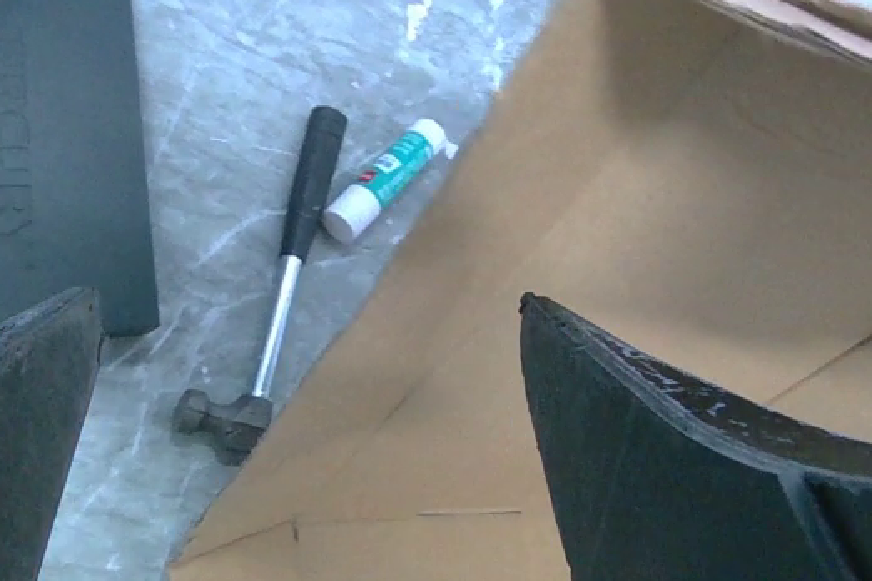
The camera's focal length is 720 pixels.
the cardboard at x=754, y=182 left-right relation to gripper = right
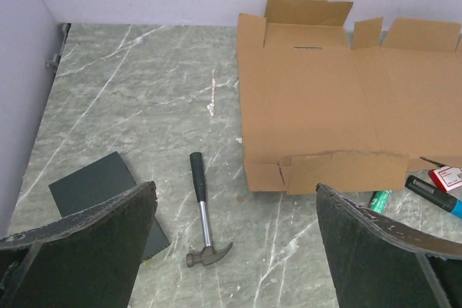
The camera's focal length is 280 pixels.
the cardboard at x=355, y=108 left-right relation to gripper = right
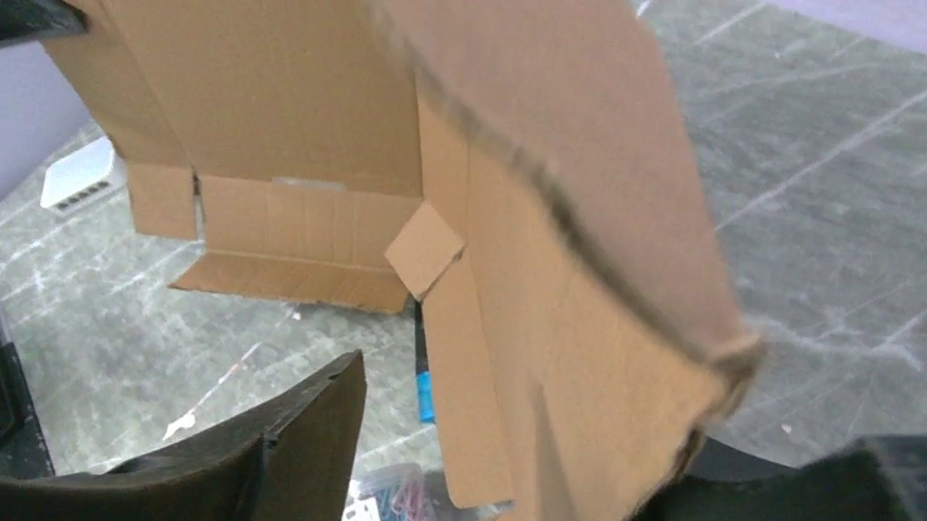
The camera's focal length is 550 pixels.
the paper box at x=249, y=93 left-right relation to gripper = left
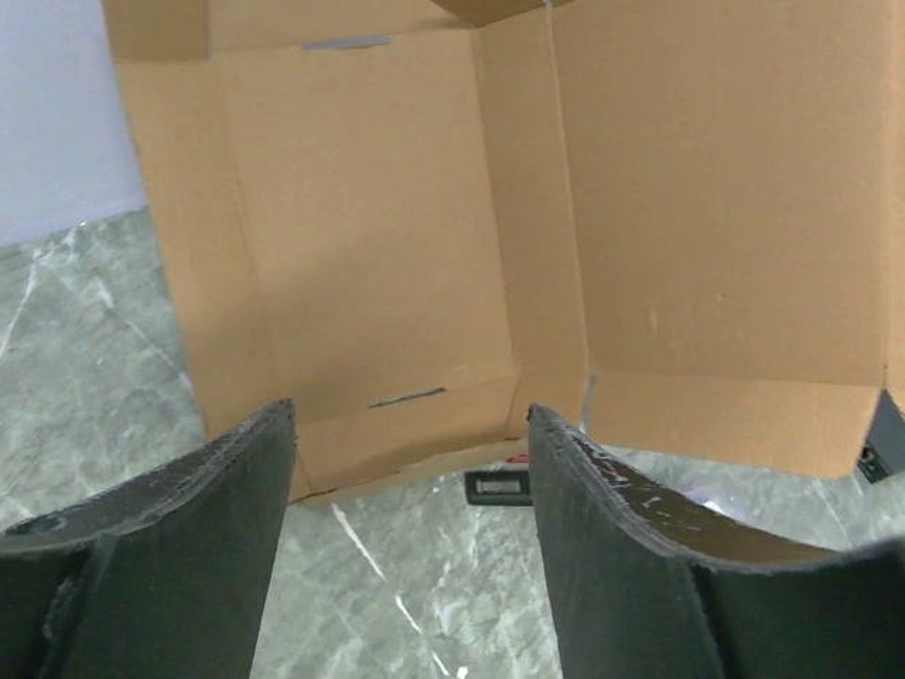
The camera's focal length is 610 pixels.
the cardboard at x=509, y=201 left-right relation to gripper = right
